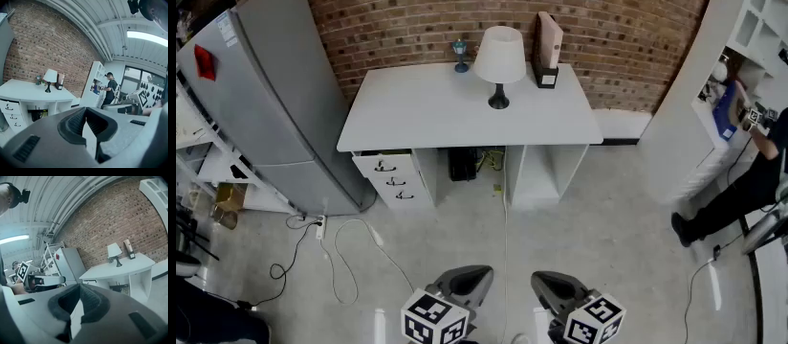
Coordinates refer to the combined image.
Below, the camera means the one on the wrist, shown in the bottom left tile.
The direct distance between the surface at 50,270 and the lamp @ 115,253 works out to 227.3 cm.
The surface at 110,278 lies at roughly 113.6 cm from the camera.
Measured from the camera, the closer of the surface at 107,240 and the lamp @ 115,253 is the lamp @ 115,253.
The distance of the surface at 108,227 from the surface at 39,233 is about 259.2 cm.
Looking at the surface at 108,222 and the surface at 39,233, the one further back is the surface at 39,233.
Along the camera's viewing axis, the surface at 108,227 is 93.1 cm out.
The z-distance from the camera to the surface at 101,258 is 124.3 cm.
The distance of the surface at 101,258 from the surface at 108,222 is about 83.5 cm.
